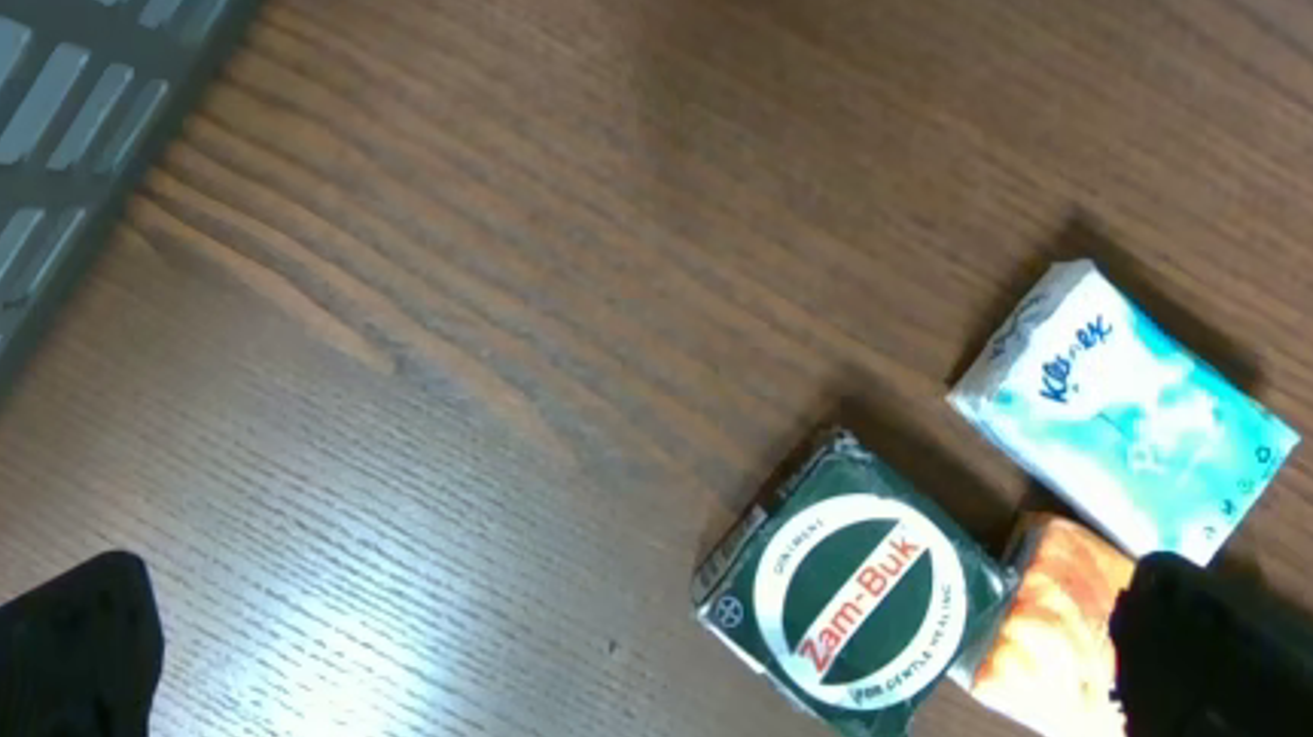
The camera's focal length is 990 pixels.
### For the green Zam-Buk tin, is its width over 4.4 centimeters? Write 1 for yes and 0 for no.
1

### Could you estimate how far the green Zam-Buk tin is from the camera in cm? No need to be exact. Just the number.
26

